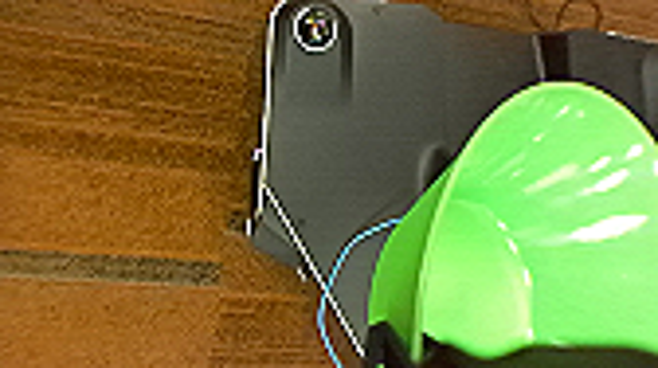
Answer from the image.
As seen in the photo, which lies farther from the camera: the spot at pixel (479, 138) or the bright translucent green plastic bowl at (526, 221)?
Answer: bright translucent green plastic bowl at (526, 221)
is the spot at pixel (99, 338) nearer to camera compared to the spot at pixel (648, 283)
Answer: No.
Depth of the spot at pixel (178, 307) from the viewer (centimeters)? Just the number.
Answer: 67.7
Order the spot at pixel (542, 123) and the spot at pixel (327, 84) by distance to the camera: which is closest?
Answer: spot at pixel (542, 123)
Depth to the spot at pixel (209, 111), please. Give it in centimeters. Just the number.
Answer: 69.4
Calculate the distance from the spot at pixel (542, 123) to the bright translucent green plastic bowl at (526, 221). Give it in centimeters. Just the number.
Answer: 5.6
